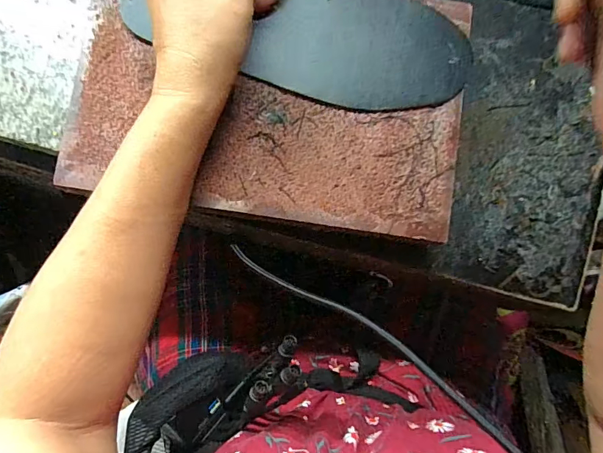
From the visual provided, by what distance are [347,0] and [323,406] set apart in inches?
12.17

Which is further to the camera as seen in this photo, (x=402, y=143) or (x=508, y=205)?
(x=508, y=205)

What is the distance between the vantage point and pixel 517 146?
14.68 inches

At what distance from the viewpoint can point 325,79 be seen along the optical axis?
0.324 meters

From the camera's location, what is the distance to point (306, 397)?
345 millimetres

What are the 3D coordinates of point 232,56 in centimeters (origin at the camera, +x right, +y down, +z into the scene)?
(-4.3, -10.1, 26.4)

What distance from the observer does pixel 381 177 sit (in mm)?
316

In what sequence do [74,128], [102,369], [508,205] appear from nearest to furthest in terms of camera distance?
1. [102,369]
2. [74,128]
3. [508,205]

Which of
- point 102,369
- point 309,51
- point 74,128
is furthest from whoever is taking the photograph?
point 309,51

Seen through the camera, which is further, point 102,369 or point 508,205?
point 508,205

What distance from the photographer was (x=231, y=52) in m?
0.263

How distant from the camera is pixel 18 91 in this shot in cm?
32.0

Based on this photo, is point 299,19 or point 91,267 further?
point 299,19

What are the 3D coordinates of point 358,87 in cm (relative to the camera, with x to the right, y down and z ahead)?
(4.0, -9.8, 32.5)

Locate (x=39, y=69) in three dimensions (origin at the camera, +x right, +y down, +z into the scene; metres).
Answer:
(-0.203, -0.120, 0.324)

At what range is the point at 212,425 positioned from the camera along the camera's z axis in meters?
0.364

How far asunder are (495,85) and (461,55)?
0.198 ft

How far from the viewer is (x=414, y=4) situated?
337 mm

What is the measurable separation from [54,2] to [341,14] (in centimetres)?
22.2

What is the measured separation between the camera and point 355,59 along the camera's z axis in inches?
12.89

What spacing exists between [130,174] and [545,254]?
1.049ft

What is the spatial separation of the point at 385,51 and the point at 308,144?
3.47 inches

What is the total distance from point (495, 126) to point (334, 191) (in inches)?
6.28
